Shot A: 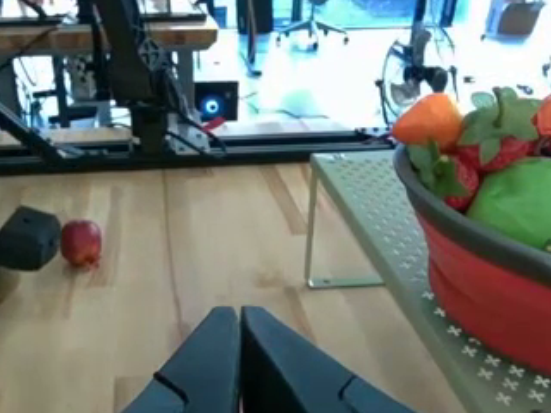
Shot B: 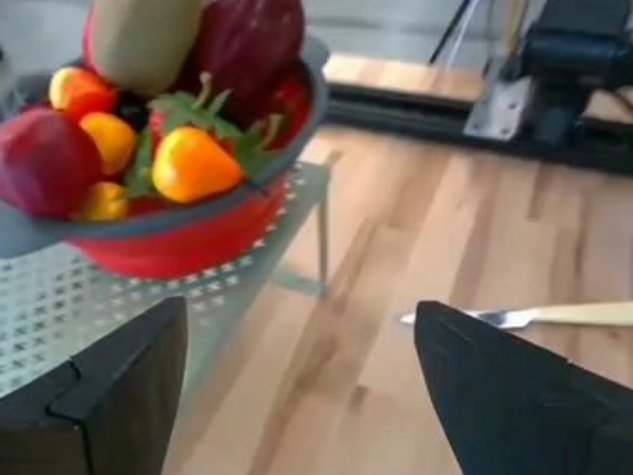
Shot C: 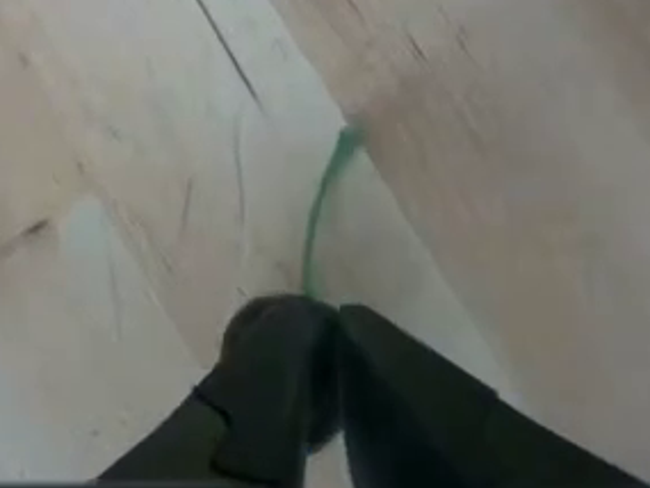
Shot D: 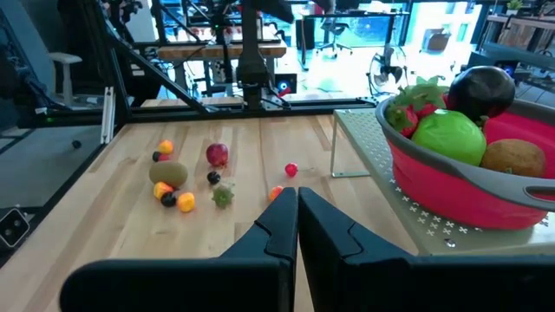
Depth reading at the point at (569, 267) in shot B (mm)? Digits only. 459
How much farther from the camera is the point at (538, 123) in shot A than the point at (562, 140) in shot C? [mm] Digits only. 165
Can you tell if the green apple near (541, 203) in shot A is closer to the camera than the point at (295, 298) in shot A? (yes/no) Yes.
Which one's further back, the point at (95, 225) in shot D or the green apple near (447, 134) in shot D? point at (95, 225) in shot D
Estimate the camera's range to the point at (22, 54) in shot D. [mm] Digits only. 686
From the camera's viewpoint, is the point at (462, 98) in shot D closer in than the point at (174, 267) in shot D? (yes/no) No.
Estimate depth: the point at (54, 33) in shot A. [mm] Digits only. 1635
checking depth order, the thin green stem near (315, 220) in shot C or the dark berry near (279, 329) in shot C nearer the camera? dark berry
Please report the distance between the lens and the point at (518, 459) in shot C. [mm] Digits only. 65
